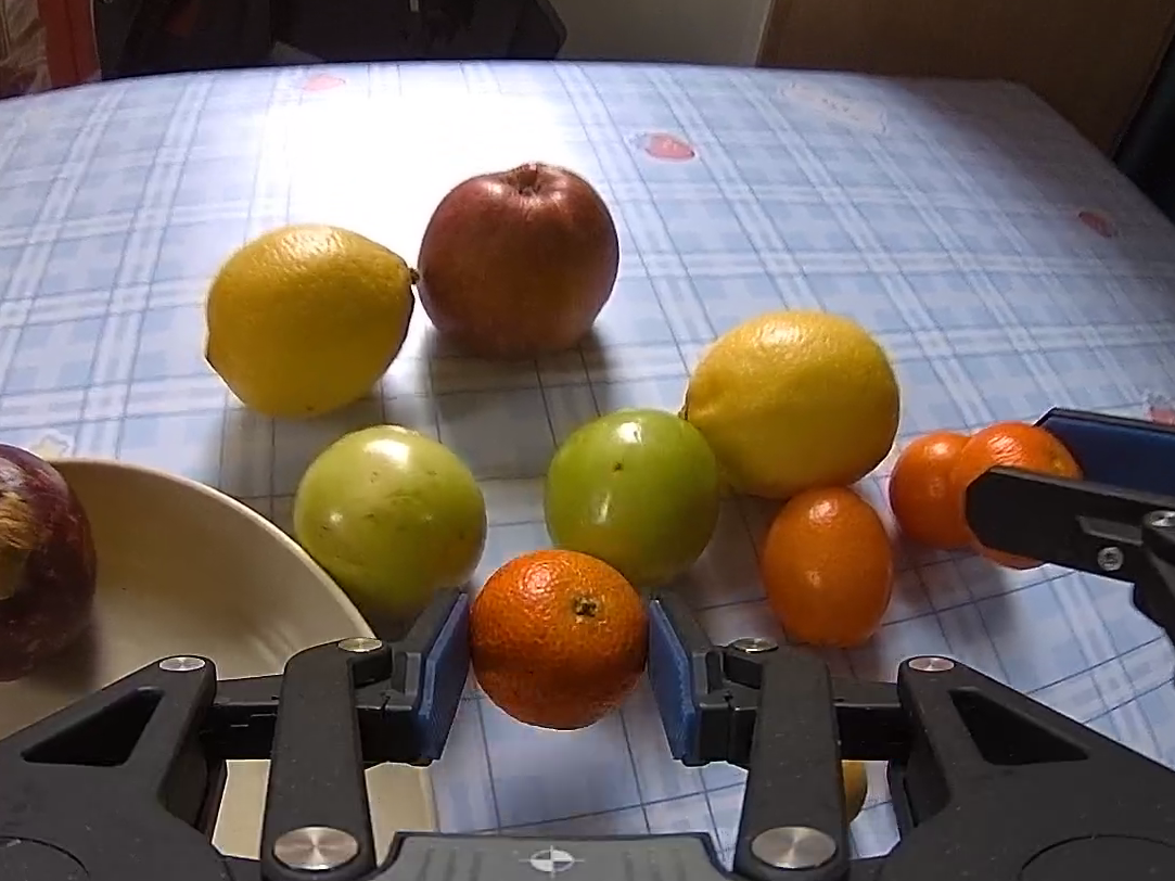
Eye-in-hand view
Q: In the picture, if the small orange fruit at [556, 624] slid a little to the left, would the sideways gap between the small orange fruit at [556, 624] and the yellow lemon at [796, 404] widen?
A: yes
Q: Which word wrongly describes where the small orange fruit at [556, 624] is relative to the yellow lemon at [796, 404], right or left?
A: right
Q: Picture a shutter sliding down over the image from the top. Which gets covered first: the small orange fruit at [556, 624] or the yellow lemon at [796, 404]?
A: the yellow lemon
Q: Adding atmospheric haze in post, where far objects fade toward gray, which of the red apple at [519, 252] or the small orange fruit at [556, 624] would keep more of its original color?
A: the small orange fruit
